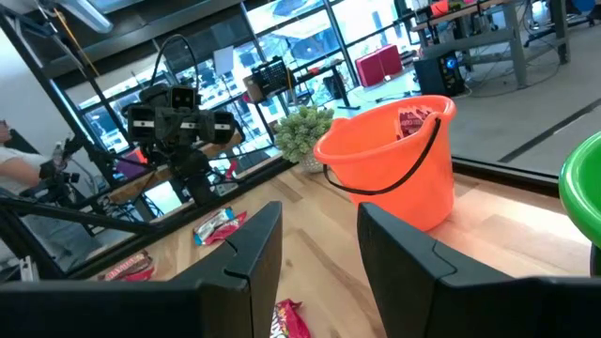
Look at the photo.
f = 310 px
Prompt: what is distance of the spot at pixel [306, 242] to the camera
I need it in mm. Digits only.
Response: 438

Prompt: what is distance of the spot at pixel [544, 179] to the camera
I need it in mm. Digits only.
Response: 341

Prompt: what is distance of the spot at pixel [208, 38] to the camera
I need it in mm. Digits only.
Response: 4034

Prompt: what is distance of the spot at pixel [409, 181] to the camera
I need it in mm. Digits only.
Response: 320

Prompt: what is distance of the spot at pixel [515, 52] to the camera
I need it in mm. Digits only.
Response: 2813

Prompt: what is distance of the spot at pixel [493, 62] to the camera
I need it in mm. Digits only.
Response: 3438

